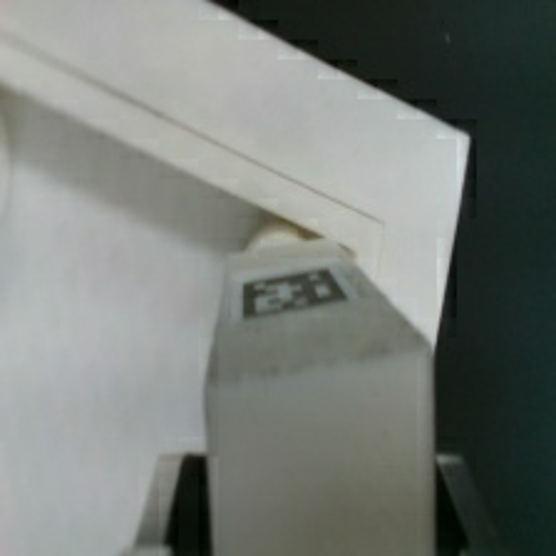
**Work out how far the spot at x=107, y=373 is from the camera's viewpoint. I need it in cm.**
About 14.5 cm.

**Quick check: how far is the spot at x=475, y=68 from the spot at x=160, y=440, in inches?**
Approximately 5.4 in.

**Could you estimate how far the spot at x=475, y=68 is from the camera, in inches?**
Roughly 5.5 in.

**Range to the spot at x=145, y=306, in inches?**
Estimated at 5.7 in.

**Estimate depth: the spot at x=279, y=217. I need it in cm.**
12.3 cm or so.

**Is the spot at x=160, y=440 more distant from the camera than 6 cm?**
Yes

